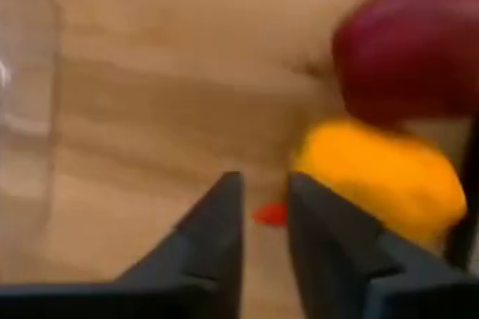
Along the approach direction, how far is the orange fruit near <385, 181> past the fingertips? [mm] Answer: Approximately 82 millimetres.
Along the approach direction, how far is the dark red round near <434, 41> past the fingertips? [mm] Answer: Approximately 89 millimetres.
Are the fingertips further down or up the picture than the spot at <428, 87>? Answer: The fingertips are further down in the picture.
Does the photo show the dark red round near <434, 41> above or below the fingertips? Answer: The dark red round near <434, 41> appears above the fingertips in the photo.
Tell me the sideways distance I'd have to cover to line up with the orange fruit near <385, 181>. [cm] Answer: 5.9 centimetres to the right or so.
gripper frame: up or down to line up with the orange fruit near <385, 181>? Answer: It's down.
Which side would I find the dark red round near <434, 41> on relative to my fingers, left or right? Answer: It's right for the dark red round near <434, 41>.
